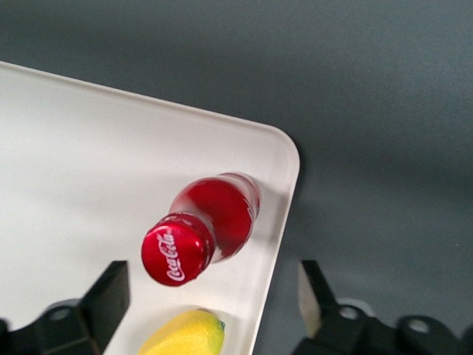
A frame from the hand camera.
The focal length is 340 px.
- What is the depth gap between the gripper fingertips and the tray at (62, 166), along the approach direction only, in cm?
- about 18.5 cm
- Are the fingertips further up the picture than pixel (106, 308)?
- yes
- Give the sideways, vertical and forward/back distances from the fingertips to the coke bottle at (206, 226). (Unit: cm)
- left by 0.1 cm, then up by 2.2 cm, then back by 0.4 cm
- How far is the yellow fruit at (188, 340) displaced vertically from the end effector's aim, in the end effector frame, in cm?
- down by 11.3 cm
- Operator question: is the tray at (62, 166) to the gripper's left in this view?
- yes
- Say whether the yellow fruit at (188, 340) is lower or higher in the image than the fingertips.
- lower
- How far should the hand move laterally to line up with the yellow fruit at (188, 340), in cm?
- left by 2.6 cm
